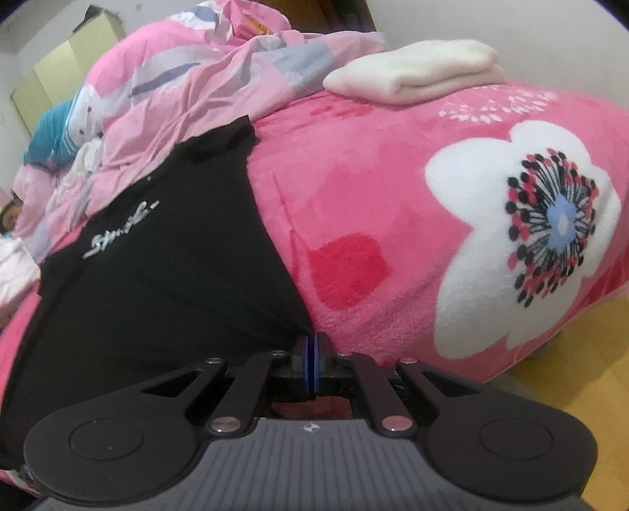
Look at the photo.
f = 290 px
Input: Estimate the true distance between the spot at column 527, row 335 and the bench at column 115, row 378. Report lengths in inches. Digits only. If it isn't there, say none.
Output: none
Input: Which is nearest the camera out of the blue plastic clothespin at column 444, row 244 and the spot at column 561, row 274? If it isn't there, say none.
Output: none
Input: Can you see the crumpled pink quilt? Reply YES or NO.
Output: YES
Input: Do you have the T-shirt in sight? Reply YES or NO.
Output: YES
